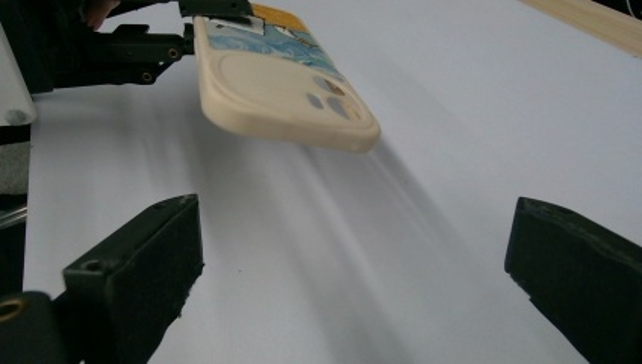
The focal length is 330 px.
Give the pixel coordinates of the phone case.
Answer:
(280,81)

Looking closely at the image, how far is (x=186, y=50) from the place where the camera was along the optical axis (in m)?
0.192

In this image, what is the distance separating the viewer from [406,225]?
0.695ft

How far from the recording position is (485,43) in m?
0.305

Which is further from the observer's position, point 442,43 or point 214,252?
point 442,43

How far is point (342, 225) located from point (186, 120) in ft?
0.593

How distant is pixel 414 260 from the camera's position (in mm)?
198

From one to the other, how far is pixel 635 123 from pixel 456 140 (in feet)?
0.400

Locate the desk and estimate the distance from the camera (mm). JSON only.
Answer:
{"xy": [470, 114], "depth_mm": 258}

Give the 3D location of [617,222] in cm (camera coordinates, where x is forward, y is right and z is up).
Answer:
(19.3, 17.5, -2.4)

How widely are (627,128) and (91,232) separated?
1.291 feet

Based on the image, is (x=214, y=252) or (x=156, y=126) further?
(x=156, y=126)

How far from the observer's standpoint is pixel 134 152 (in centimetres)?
28.6

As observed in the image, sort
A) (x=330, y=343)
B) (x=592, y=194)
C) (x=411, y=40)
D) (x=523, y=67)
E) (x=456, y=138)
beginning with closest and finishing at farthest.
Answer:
(x=330, y=343), (x=592, y=194), (x=456, y=138), (x=523, y=67), (x=411, y=40)

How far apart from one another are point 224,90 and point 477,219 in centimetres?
16.8

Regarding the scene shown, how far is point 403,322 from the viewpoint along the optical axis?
17.9 centimetres

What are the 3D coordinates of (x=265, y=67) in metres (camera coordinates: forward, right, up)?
(0.157, -0.026, 0.054)

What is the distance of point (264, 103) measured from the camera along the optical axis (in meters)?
0.131

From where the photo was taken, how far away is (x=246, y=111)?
12.7 centimetres
